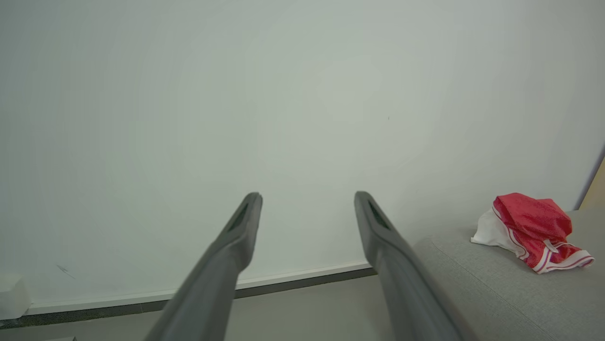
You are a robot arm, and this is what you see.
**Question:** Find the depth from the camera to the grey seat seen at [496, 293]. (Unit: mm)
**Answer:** Roughly 430mm from the viewpoint.

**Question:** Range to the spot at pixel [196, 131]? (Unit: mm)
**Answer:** It's about 557mm away.

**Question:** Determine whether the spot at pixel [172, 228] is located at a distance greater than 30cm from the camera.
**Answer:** yep

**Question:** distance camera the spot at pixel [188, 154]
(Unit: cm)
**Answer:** I'd estimate 56.9cm.

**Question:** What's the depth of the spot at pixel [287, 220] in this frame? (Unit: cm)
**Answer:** Around 72.0cm.

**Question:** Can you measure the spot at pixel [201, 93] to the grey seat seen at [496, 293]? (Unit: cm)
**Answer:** I'd say 75.0cm.

